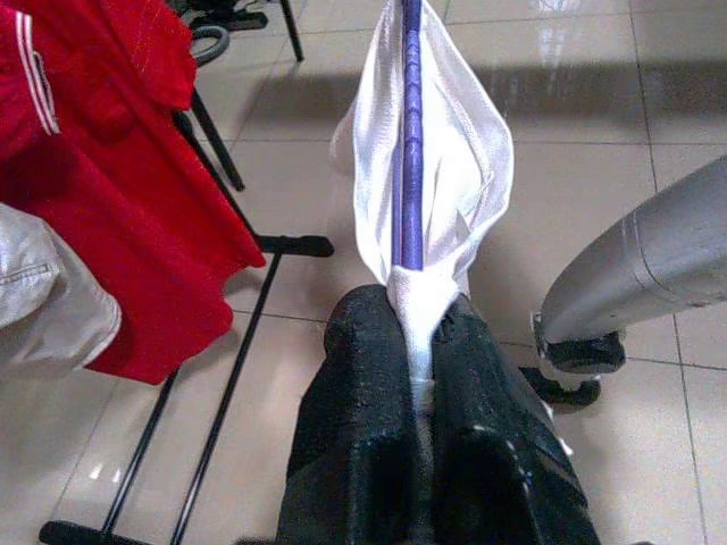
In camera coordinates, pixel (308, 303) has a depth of 1025mm.
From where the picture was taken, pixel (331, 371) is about 70mm away.
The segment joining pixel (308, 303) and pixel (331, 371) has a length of 964mm.
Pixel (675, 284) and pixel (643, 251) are 34mm apart.
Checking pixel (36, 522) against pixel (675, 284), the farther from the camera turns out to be pixel (36, 522).
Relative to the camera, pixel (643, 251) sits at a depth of 372mm.
